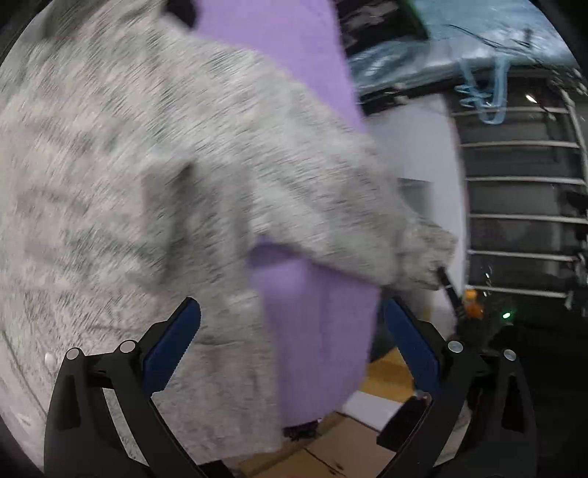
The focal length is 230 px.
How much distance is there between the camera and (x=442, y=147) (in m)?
0.688

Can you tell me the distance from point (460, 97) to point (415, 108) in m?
0.220

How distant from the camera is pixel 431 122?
27.27 inches

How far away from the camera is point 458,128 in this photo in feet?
2.017

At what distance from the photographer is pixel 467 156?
61.9 cm

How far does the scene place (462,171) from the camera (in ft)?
2.123

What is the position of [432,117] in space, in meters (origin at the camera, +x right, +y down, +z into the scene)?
(0.570, -0.505, 0.684)

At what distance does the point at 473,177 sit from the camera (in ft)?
2.025

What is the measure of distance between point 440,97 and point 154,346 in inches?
41.87

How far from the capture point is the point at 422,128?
2.411 ft

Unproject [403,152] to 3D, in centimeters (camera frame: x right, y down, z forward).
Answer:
(47.7, -38.5, 82.9)

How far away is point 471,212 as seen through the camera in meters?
0.650

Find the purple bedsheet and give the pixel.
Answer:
[316, 331]

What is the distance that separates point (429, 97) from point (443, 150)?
24.1 centimetres
